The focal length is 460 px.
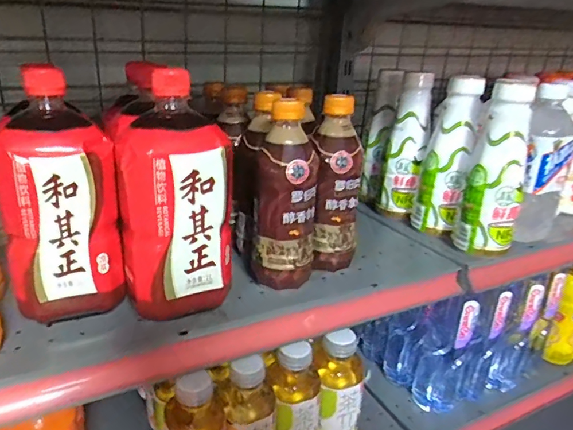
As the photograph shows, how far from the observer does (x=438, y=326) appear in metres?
0.718

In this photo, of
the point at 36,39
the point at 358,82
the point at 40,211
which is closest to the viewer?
the point at 40,211

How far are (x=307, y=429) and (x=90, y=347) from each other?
0.992 feet

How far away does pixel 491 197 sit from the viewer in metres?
0.535

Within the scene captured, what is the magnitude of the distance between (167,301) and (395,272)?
0.879ft

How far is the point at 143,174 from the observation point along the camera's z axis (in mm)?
355

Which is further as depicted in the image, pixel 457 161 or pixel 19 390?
pixel 457 161

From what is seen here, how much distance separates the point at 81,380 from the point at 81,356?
0.020m

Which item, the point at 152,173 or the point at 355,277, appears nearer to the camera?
the point at 152,173

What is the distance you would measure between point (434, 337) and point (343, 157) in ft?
1.315

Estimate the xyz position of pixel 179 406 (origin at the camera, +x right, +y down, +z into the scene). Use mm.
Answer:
(-113, 201, 468)

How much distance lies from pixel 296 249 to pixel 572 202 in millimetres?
524

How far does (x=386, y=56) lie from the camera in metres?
0.776

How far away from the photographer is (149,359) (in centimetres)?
40.6

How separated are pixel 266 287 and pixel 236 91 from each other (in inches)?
8.91

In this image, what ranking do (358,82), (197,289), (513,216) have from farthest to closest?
(358,82)
(513,216)
(197,289)

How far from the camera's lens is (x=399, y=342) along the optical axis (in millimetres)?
777

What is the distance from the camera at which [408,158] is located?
64.3cm

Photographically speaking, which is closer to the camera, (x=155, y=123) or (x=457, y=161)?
(x=155, y=123)

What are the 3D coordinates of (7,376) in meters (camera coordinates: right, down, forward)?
(-0.227, 0.132, 0.352)

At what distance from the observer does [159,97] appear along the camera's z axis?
36.8 cm

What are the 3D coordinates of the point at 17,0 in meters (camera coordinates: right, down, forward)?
(-0.289, -0.231, 0.473)

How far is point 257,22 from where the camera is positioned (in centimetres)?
62.7
